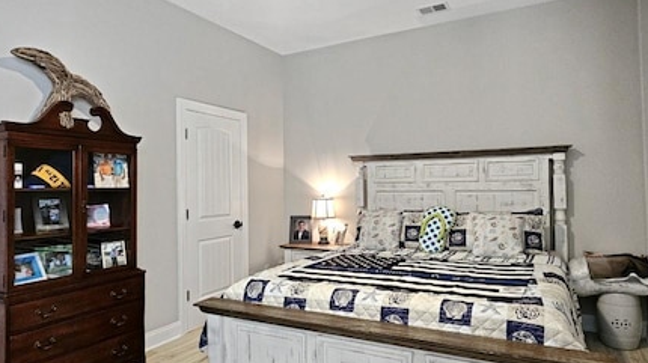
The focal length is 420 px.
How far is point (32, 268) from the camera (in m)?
2.35
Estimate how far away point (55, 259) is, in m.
2.51
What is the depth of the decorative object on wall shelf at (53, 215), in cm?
257.8
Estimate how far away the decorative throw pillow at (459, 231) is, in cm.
358.2
